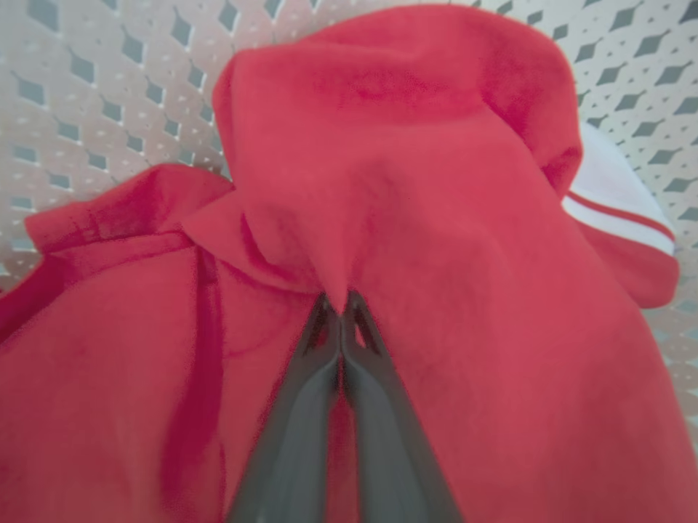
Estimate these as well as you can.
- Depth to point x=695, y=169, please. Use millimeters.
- approx. 102 mm
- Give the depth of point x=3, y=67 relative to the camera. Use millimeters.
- approx. 70 mm
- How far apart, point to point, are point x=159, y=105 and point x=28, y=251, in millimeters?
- approx. 79 mm
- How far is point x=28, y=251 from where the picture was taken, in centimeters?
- approx. 12.7 cm
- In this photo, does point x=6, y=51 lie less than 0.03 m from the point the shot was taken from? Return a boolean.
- false
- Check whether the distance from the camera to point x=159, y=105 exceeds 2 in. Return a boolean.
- true
